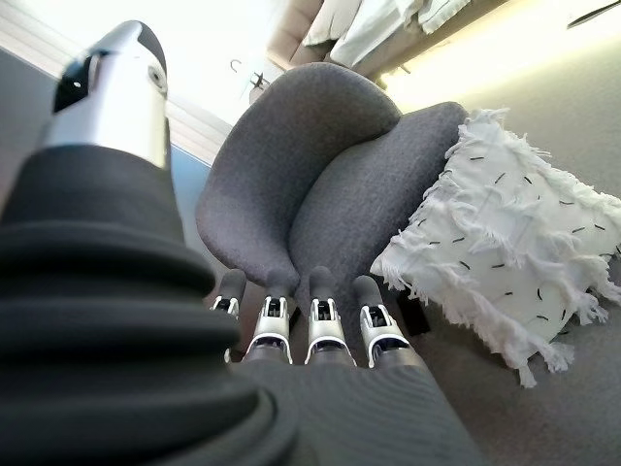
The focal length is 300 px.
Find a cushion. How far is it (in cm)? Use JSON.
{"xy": [509, 256], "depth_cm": 55.7}
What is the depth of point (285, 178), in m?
1.240
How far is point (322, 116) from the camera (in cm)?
103.7
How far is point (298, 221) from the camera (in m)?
1.138
